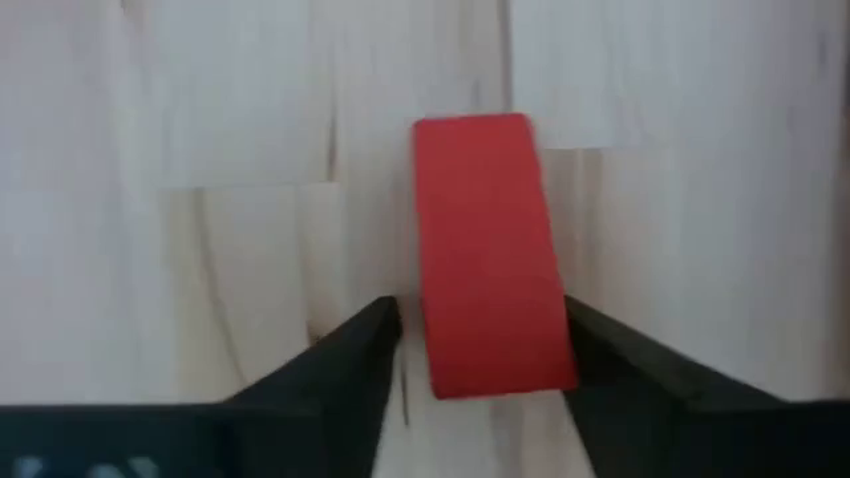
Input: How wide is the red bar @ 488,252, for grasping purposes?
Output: 2.4 centimetres
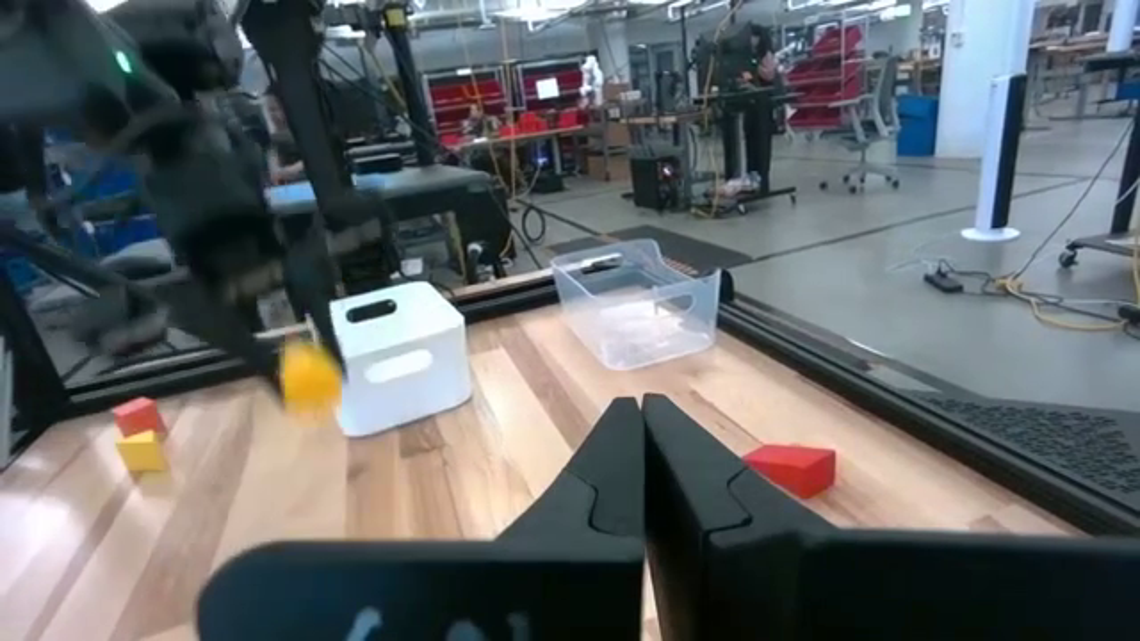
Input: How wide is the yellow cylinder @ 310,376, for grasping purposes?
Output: 3.4 centimetres
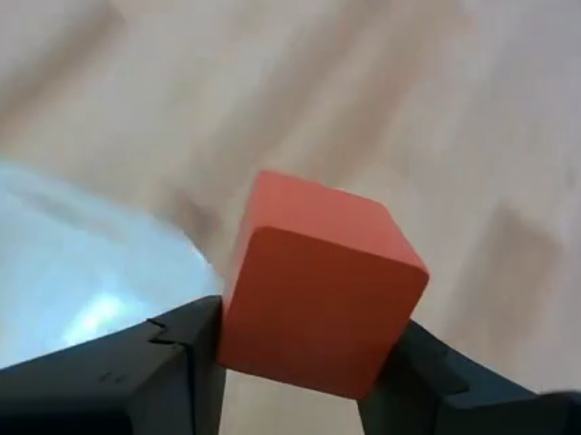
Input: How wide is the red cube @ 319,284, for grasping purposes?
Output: 3.0 centimetres
